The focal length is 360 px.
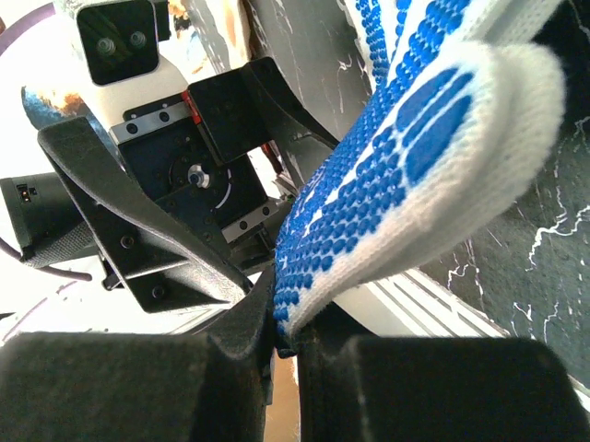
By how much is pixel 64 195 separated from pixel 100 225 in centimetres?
8.5

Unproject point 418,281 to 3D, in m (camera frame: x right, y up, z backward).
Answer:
(0.094, -0.043, -0.276)

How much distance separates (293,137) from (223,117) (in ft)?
0.146

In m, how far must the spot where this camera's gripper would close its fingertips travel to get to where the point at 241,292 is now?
0.022

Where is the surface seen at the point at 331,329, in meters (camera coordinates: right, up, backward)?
(0.008, -0.023, -0.080)

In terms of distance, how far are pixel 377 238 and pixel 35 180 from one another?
245 mm

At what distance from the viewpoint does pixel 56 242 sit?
0.753 feet

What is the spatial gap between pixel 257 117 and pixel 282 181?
0.330m

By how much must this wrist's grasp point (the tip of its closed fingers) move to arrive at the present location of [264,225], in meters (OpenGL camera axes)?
(-0.019, 0.019, -0.099)

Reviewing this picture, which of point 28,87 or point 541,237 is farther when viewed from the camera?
point 28,87

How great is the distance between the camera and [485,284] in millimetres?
189

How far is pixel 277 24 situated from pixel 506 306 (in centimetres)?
24.3

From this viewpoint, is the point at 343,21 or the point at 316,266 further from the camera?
the point at 343,21

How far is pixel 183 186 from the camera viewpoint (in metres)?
0.209

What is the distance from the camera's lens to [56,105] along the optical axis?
2.102 ft

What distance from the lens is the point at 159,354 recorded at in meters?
0.032

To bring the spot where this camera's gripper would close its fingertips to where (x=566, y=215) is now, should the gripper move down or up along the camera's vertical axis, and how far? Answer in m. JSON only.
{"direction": "up", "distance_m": 0.023}

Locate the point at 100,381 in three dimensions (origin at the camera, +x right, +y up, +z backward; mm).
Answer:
(-16, -13, -30)

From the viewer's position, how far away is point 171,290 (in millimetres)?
183

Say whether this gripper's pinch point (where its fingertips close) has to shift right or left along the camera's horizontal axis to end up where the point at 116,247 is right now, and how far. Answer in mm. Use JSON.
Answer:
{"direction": "left", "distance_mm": 84}

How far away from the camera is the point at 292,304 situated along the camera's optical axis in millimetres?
87

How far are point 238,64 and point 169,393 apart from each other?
42.1 centimetres

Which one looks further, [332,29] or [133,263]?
[332,29]

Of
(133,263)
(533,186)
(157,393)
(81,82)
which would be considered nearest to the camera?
(157,393)

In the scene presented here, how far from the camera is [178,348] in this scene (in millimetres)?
33

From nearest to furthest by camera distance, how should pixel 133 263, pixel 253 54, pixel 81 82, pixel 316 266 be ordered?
1. pixel 316 266
2. pixel 133 263
3. pixel 81 82
4. pixel 253 54

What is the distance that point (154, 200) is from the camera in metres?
0.208
